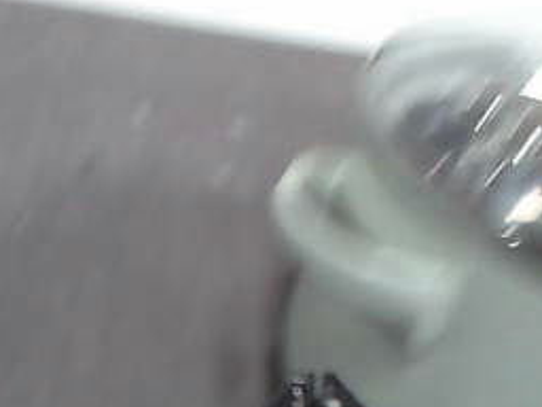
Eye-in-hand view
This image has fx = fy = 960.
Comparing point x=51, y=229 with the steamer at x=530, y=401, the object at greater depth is point x=51, y=229.
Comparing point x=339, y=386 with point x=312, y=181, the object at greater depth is point x=312, y=181.
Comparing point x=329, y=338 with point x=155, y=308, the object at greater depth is point x=155, y=308.
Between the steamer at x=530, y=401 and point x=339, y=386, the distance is 150 mm.
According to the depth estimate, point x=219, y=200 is 550 mm from the camera.
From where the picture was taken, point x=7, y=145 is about 559 mm away.
